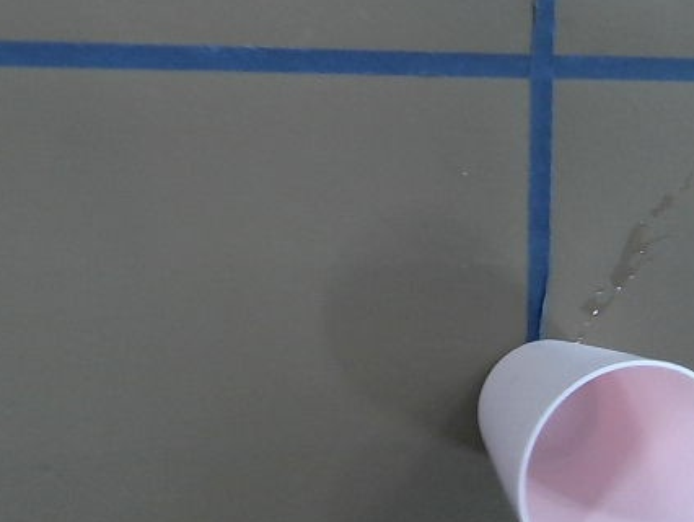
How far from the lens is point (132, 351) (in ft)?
1.01

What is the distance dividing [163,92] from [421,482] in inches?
7.56

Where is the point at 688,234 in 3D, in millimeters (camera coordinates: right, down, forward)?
(150, -12, 327)

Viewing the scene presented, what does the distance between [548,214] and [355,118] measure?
92 mm

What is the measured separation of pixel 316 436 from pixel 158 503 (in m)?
0.07

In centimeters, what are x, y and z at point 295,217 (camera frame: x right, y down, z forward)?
(-2.1, -1.8, 30.9)

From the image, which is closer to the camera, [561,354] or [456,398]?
[561,354]

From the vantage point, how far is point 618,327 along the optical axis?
328 mm

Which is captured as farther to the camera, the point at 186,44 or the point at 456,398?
the point at 456,398

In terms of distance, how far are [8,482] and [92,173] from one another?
4.94 inches

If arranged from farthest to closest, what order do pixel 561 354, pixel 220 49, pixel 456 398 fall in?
1. pixel 456 398
2. pixel 220 49
3. pixel 561 354

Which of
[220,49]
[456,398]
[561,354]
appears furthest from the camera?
[456,398]

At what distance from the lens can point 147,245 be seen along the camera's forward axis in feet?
1.00

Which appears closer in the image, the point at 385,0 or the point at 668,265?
the point at 385,0

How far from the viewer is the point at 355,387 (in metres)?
0.32

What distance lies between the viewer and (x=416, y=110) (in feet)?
1.01

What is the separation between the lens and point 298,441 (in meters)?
0.32

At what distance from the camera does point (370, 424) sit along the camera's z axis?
32.0 centimetres

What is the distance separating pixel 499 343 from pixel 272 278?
0.328ft

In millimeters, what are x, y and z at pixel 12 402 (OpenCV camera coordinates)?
(-131, 55, 304)

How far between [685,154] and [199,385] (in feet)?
0.75

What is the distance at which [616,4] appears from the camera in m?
0.31

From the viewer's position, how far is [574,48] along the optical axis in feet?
1.03
